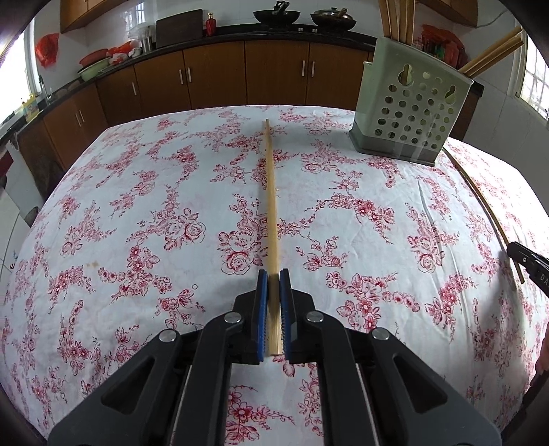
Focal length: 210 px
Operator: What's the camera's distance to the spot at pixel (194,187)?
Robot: Depth: 7.2 inches.
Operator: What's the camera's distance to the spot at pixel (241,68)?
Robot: Depth: 39.9 inches.
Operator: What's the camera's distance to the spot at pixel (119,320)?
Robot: Depth: 4.1 inches.
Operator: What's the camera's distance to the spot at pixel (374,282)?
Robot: Depth: 5.1 inches.
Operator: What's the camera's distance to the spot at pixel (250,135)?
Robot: Depth: 9.5 inches.
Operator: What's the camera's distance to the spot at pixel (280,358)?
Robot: Depth: 3.9 inches.
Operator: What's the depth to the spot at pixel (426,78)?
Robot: It's about 5.4 inches away.
